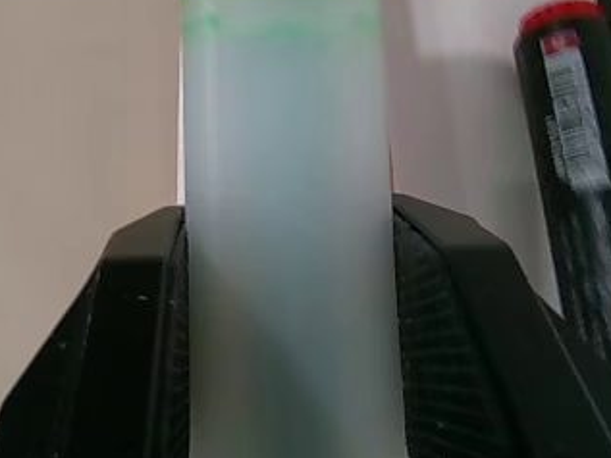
What's the distance between the surface at (128, 322) and the surface at (361, 281)? I need it in millimeters. My estimate is 30 millimeters.
What's the distance between the surface at (536, 12) and the surface at (293, 52)? I need it in millimeters. My estimate is 83 millimeters.
What's the distance between the surface at (270, 206) and the surface at (505, 183)? I need it in millimeters. My estimate is 81 millimeters.
Work out how far the surface at (220, 183) is from the camera's viewpoint. I need it in millimeters. It's about 89 millimeters away.
From this vantage point, how far off is the surface at (505, 183)? I need it in millimeters. 156 millimeters from the camera.
The surface at (293, 52) is further than the surface at (128, 322) by how much? I need it in millimeters. 22 millimeters.
Is it the surface at (536, 12) or the surface at (361, 281) that's closer to the camera? Pretty sure it's the surface at (361, 281).
Give the depth of the surface at (270, 206) relative to the camera. I need it in millimeters. Roughly 88 millimeters from the viewpoint.
